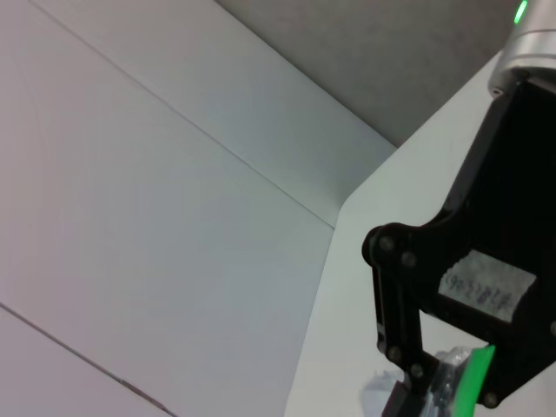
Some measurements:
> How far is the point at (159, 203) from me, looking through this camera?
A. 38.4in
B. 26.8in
B
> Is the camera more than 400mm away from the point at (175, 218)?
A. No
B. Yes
B
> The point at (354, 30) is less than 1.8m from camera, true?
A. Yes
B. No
A
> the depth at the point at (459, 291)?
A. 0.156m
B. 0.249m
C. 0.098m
A
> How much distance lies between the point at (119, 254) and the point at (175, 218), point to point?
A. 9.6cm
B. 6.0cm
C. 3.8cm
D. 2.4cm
A
